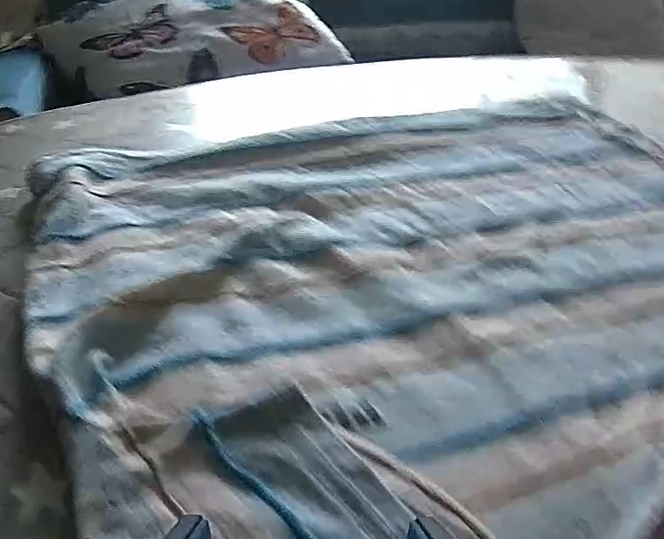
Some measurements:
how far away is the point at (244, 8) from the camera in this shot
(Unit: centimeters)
153.0

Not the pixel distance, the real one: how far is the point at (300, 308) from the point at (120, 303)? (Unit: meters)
0.074

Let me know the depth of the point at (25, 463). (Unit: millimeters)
200

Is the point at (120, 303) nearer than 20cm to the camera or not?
no

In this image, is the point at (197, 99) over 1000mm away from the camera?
no

